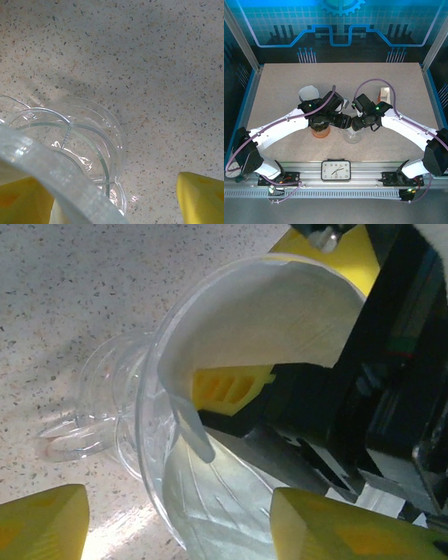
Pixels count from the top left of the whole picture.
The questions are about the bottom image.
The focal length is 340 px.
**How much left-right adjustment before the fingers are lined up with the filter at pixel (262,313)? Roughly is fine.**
Right: 1 inch.

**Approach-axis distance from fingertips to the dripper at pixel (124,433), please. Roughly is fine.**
Roughly 6 inches.

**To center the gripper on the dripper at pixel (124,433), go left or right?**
Left.

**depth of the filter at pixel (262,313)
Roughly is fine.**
Roughly 5 inches.

